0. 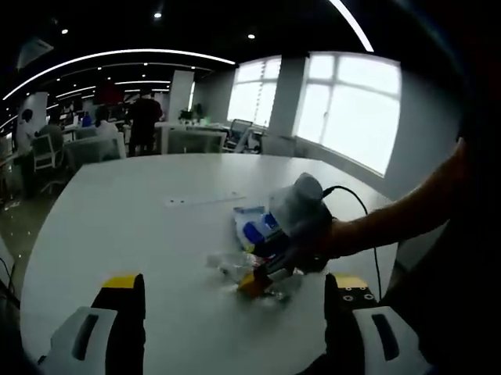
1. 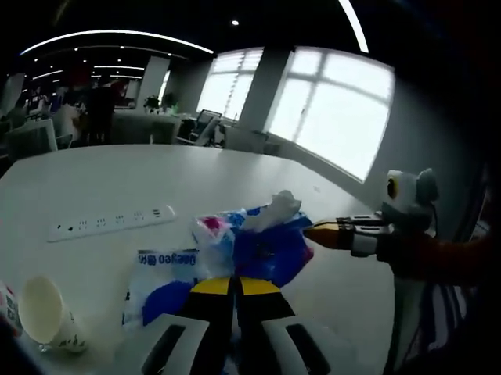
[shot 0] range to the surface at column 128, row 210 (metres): 0.395
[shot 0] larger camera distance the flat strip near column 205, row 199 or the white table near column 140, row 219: flat strip
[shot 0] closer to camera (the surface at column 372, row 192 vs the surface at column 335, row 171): surface at column 372, row 192
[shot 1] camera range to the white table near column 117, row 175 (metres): 0.378
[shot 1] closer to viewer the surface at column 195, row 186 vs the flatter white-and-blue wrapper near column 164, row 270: flatter white-and-blue wrapper near column 164, row 270
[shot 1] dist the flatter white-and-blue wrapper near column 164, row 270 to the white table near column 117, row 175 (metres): 0.351
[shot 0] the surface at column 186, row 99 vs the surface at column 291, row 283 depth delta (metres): 4.112
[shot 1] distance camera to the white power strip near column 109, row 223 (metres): 0.242
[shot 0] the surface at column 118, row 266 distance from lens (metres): 0.243
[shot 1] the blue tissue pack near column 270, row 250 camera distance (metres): 0.137
